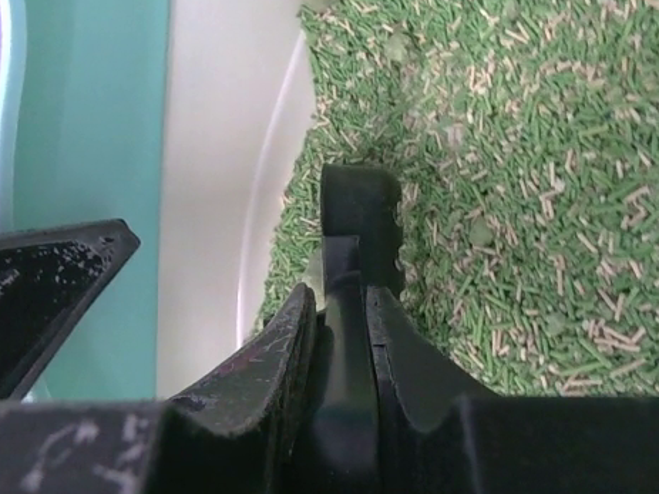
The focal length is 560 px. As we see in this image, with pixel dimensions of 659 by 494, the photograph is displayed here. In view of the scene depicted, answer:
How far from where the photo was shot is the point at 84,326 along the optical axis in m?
0.22

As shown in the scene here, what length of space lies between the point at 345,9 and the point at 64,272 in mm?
161

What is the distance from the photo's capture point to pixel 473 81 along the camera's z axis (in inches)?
8.52

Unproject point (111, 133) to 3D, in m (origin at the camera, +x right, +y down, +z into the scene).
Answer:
(-0.084, -0.044, 0.218)

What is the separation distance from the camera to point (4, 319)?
0.552 feet

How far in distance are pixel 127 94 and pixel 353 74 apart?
0.329 ft

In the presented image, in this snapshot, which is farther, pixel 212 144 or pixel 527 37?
pixel 212 144

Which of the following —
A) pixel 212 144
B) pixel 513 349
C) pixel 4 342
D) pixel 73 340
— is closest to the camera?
pixel 4 342

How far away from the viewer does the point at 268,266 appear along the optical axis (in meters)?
0.28

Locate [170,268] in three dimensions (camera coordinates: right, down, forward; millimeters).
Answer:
(-71, 9, 254)

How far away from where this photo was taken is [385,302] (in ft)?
0.42

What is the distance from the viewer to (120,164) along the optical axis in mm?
224

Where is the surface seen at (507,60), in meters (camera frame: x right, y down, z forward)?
(0.066, -0.069, 0.200)

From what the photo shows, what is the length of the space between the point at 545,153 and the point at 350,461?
141 mm

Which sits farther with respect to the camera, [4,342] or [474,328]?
[474,328]

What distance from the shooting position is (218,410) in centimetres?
7.3

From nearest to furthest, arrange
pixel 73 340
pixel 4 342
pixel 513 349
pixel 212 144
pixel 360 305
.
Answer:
pixel 360 305
pixel 4 342
pixel 513 349
pixel 73 340
pixel 212 144

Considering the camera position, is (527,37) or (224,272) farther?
(224,272)

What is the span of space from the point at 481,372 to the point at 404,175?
0.09 metres

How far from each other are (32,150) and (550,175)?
17.3 centimetres

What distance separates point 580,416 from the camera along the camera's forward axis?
1.33 inches

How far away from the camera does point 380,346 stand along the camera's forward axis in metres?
0.10

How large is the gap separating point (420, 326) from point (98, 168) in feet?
0.46
